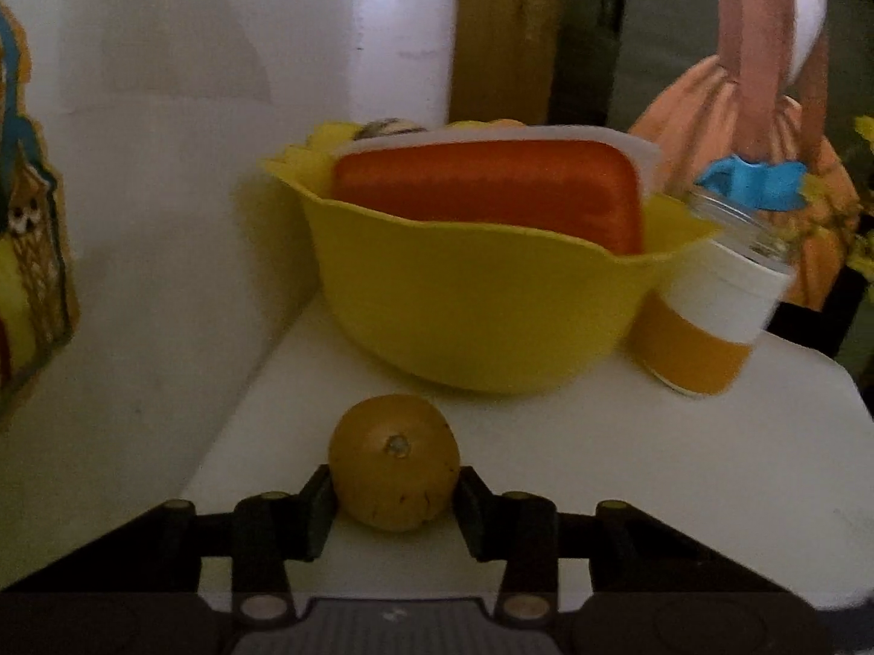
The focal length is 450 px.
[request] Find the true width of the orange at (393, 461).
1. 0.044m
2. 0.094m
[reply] 1.
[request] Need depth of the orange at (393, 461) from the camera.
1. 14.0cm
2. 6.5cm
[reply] 1.
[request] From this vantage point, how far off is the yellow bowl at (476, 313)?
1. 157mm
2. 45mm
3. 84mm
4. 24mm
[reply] 1.
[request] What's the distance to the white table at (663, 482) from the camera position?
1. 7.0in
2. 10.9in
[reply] 1.
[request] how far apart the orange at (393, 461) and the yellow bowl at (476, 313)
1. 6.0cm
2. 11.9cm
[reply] 1.
